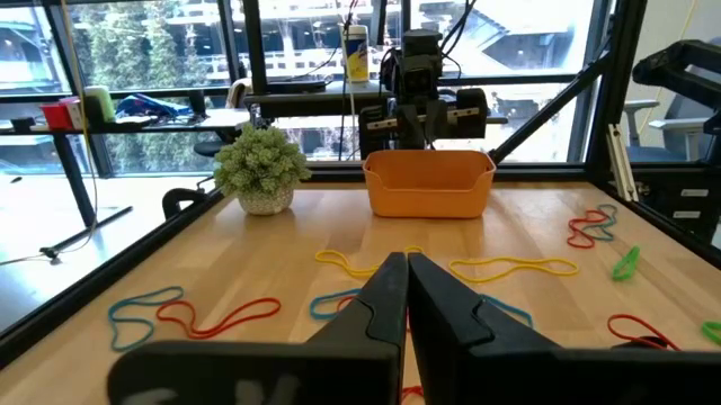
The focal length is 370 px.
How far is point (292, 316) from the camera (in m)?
0.37
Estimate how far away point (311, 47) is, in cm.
275.2
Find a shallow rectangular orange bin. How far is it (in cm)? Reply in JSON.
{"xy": [421, 192], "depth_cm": 55.1}
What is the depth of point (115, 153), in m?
3.62
